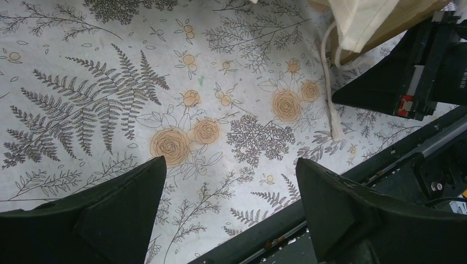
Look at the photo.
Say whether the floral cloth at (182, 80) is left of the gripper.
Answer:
Yes
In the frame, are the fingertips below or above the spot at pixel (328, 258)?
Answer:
Above
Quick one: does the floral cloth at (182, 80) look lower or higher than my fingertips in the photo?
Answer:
Higher
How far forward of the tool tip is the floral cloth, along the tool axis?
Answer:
128mm
